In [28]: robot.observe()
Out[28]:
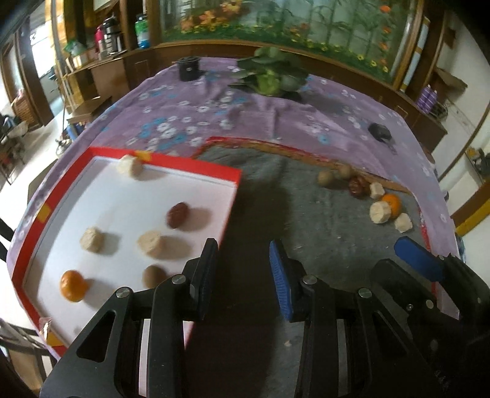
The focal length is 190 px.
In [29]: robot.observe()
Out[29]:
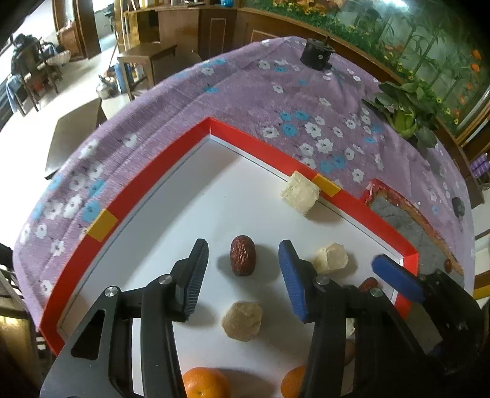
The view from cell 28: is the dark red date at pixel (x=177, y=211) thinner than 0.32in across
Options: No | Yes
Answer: No
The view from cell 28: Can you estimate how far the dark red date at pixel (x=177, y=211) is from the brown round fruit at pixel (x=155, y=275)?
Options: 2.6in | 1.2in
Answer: 2.6in
